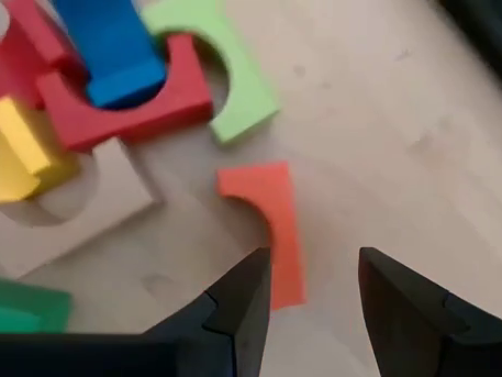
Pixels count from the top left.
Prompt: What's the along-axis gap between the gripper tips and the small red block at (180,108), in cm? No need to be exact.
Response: around 5 cm

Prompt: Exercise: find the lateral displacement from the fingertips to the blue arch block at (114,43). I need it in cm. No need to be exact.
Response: left: 8 cm

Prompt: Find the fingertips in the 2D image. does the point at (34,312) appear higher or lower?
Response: lower

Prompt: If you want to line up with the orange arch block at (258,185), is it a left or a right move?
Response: left

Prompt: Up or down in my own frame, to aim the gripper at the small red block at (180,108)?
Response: up

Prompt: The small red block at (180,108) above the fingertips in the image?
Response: yes

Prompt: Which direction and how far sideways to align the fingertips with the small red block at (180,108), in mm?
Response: left: 50 mm

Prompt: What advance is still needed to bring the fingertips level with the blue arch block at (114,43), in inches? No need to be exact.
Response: around 2 in

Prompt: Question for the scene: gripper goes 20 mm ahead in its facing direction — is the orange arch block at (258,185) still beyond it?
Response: yes

